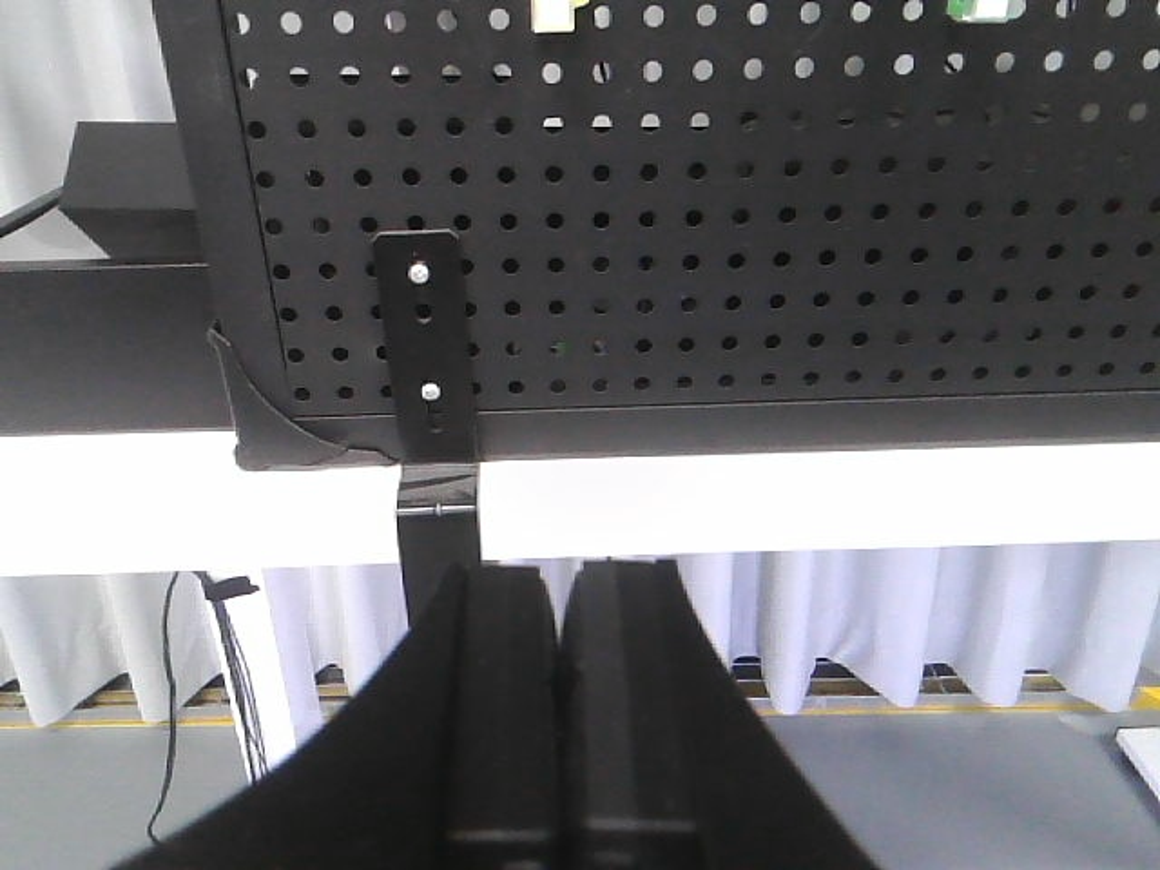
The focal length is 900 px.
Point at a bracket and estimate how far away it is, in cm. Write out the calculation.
Location: (417, 263)
Opposite edges: (400, 426), (474, 420)
Span in the image = √((474 − 400)² + (426 − 420)²) = 74 px
Physical span ≈ 2.8 cm
Distance from the camera = focal length × physical span ÷ span in the image = 900 × 2.8 ÷ 74 = 34.1 cm
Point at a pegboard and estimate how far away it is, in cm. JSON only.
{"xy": [711, 203], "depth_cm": 31.7}
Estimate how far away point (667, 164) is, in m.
0.310
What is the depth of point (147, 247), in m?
0.369
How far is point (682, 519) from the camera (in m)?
0.347
